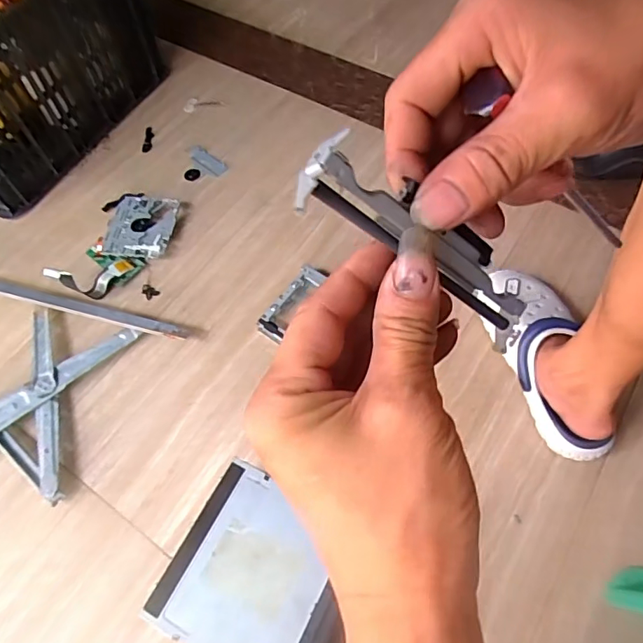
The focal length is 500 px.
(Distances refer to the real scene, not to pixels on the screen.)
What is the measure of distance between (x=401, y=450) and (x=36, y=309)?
825 mm

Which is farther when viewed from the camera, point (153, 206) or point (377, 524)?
point (153, 206)

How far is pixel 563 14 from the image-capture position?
16.6 cm

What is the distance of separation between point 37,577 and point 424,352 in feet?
2.34

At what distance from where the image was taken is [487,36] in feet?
0.57

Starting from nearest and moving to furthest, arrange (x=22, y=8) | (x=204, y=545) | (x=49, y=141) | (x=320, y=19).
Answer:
(x=204, y=545) → (x=22, y=8) → (x=49, y=141) → (x=320, y=19)

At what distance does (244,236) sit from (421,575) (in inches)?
30.73

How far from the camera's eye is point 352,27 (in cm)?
141.9

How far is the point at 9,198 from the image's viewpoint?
898 mm

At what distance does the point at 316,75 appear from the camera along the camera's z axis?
3.568ft

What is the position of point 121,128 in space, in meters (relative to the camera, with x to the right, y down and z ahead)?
(-0.419, -0.404, 1.039)

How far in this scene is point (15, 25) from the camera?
0.78 meters

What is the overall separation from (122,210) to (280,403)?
83.3 centimetres

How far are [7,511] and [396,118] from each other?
2.493 feet

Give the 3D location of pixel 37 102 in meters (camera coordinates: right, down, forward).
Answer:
(-0.497, -0.383, 0.867)

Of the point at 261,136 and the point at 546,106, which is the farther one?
the point at 261,136

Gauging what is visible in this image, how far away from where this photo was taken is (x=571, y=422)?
64.3 centimetres

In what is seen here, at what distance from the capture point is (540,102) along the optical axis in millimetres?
170

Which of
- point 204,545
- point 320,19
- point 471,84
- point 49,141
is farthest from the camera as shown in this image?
point 320,19

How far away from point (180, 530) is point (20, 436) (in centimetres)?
28.5

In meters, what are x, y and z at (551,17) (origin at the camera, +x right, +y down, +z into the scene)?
(0.078, -0.103, 0.166)

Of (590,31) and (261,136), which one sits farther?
(261,136)

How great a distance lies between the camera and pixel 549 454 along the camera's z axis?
693 mm
